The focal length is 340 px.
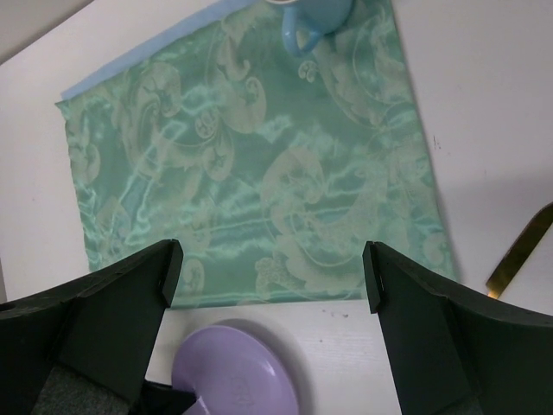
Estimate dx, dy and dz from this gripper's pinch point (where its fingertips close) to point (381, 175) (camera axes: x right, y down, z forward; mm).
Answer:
(110, -51, 212)

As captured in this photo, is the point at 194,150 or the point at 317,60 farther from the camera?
the point at 194,150

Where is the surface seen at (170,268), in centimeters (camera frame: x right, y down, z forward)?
(-4.8, 2.7, 14.4)

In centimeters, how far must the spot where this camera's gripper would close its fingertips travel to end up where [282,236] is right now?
26.7

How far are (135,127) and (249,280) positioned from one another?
0.292 m

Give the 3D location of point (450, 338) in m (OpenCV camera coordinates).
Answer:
(0.038, 0.030, 0.076)

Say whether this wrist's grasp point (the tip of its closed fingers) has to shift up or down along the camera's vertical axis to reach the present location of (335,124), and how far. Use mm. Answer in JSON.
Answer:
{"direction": "up", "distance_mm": 109}

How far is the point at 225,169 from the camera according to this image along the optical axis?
446 mm

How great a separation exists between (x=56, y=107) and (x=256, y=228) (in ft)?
1.488

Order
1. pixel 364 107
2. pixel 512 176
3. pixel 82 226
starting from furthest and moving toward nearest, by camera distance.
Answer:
pixel 82 226
pixel 364 107
pixel 512 176

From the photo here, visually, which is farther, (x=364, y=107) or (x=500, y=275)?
(x=364, y=107)

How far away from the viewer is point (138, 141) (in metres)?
0.510

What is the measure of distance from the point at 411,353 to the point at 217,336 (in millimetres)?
403

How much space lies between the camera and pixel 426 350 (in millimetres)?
89

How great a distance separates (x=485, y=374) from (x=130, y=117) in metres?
0.555

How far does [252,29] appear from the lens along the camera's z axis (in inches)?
16.46

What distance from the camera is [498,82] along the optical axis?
1.027 feet

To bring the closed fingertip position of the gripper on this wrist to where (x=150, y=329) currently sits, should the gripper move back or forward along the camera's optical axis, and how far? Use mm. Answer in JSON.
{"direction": "back", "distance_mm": 25}

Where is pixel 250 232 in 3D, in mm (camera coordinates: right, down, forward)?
(-44, 35, 435)

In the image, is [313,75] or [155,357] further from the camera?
[155,357]

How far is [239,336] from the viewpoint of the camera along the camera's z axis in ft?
1.440

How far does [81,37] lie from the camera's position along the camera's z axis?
0.559 metres

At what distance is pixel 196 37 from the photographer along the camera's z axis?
17.88 inches

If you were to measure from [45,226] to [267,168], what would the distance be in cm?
48.5

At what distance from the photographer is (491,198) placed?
32.1 cm

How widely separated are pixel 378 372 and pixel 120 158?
1.545ft

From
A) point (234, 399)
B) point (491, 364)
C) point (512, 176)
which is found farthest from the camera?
point (234, 399)
